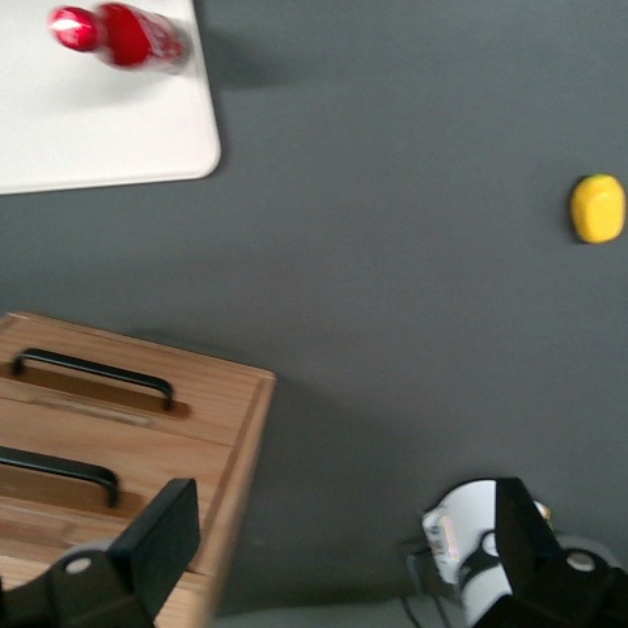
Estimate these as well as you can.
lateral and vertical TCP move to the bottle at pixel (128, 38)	0.183m left; 0.238m up
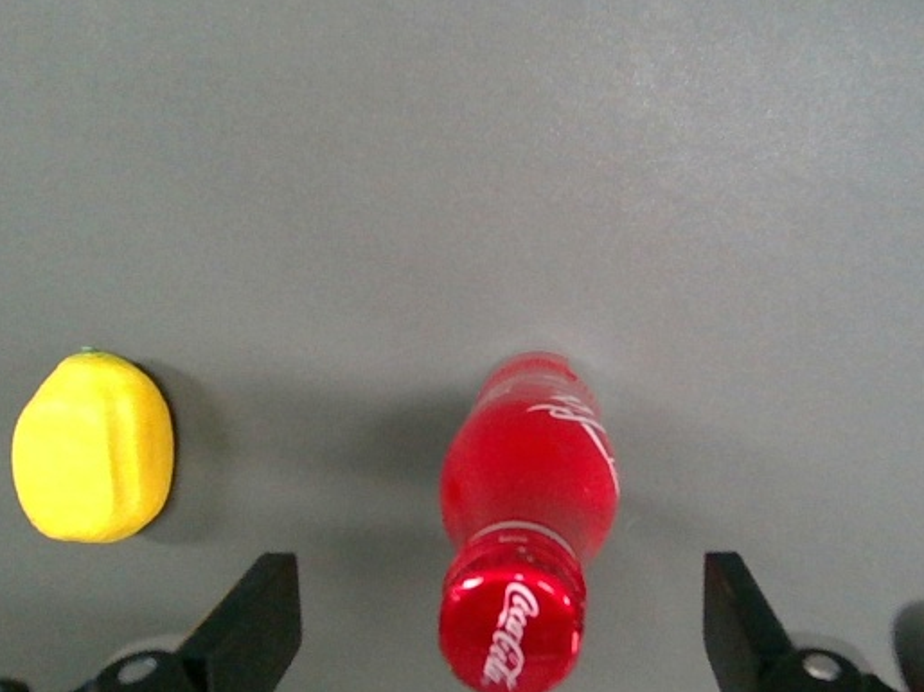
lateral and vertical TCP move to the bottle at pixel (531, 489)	0.008m right; 0.017m up
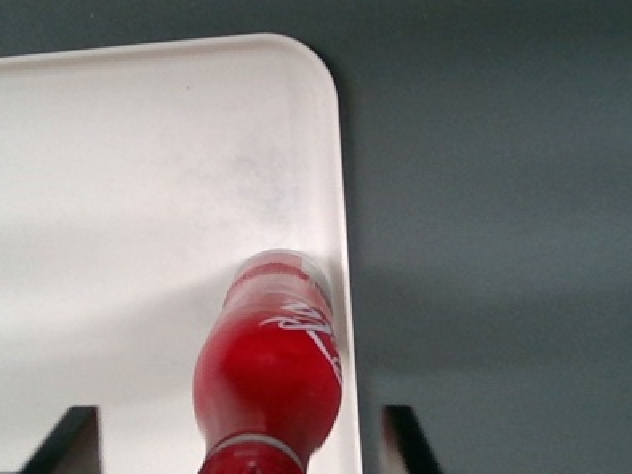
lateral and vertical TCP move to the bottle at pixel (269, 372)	0.009m right; 0.002m up
